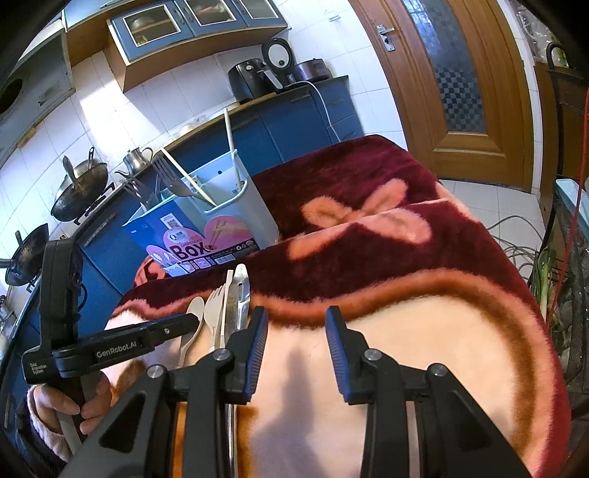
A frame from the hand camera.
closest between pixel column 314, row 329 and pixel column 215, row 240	pixel column 314, row 329
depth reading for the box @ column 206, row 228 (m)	0.234
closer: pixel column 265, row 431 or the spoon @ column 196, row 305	pixel column 265, row 431
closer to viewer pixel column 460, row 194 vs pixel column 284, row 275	pixel column 284, row 275
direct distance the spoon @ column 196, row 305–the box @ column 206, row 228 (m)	0.084
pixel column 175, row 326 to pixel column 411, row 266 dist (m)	0.204
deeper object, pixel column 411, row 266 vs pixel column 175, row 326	pixel column 175, row 326
